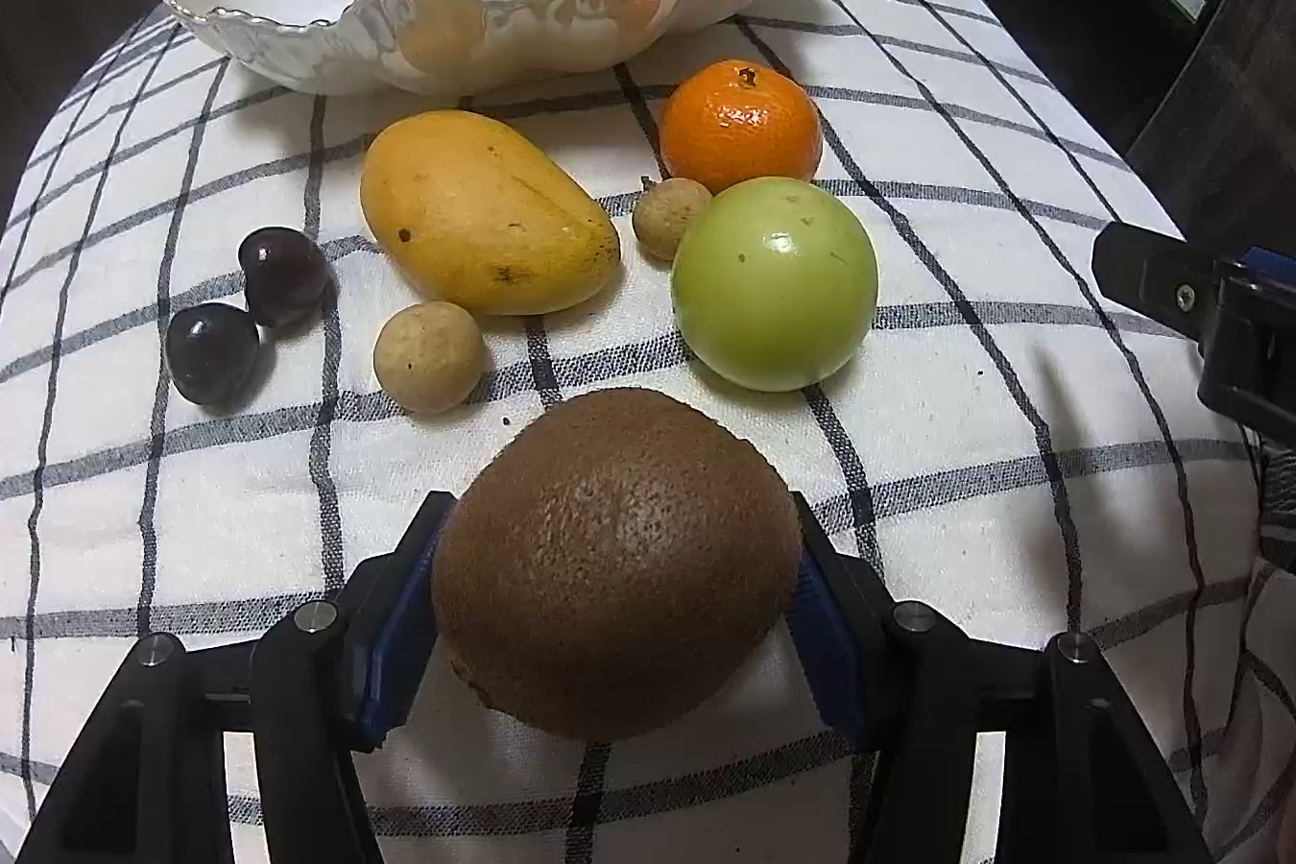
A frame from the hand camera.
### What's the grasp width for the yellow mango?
4.6 cm

